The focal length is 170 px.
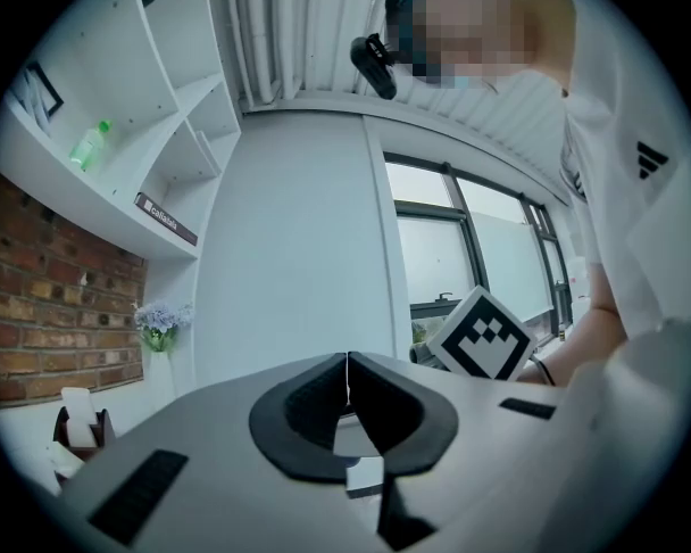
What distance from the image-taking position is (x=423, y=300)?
1176 mm

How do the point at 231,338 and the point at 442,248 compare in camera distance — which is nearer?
the point at 231,338

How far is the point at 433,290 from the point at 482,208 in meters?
1.286

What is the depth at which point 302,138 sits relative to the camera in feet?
3.371

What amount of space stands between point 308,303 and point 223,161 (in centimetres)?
71.9

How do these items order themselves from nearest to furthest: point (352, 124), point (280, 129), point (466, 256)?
point (280, 129)
point (352, 124)
point (466, 256)

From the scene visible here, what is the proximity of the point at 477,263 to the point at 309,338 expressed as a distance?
1475 millimetres

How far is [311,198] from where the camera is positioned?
907 millimetres

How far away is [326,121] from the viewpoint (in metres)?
1.121

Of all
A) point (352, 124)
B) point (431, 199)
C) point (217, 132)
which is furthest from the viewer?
point (431, 199)

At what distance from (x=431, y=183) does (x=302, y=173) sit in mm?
1332

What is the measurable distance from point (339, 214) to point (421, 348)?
872 millimetres

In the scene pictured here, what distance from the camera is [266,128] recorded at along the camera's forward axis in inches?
40.26

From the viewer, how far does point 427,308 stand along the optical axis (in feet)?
3.805

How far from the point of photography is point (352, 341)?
2.510 feet

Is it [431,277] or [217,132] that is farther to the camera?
[431,277]

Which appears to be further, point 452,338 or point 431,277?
point 431,277

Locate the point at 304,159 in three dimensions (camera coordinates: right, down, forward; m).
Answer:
(-0.273, -0.762, 0.972)

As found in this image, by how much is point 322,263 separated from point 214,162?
621 mm

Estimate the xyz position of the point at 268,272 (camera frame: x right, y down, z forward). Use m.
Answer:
(-0.368, -0.018, 0.782)

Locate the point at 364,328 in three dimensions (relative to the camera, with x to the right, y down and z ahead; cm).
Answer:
(8.8, 24.5, 78.8)

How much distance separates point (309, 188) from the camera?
92.2cm

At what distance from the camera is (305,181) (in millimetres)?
930
